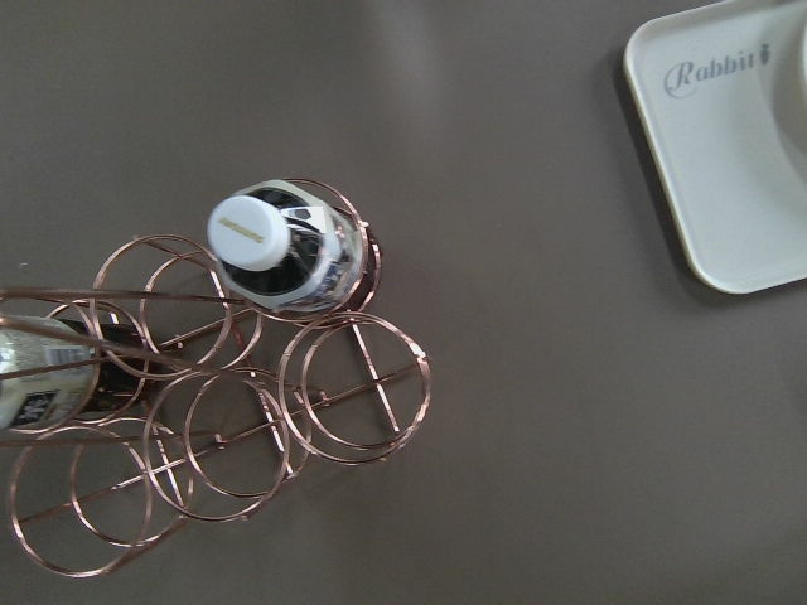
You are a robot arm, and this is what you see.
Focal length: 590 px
which is deeper the bottle seen at (286, 251) or the tray seen at (715, 72) The tray
Planning a pinch grasp on the bottle seen at (286, 251): how wide is it? 0.058 m
